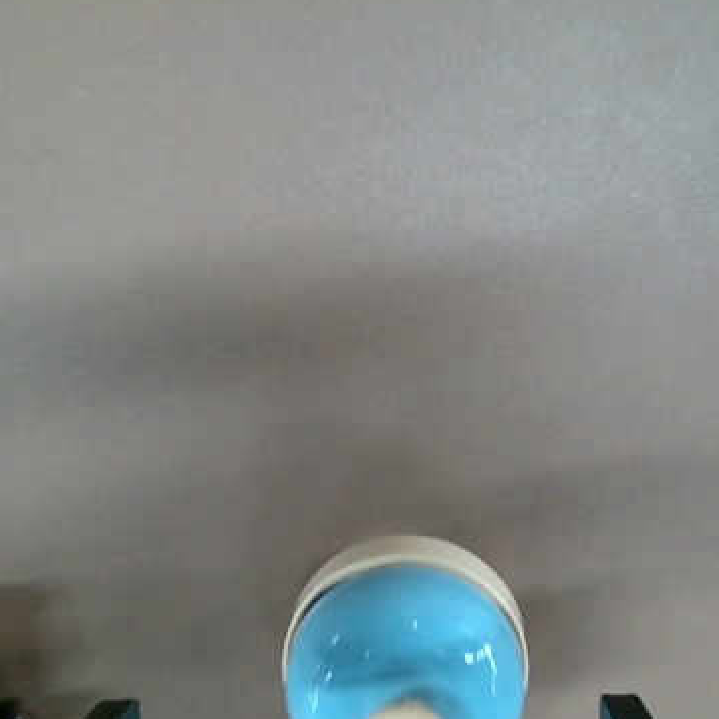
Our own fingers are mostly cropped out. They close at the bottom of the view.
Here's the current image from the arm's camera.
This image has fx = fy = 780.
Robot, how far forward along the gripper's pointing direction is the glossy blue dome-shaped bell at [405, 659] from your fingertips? 1.1 centimetres.
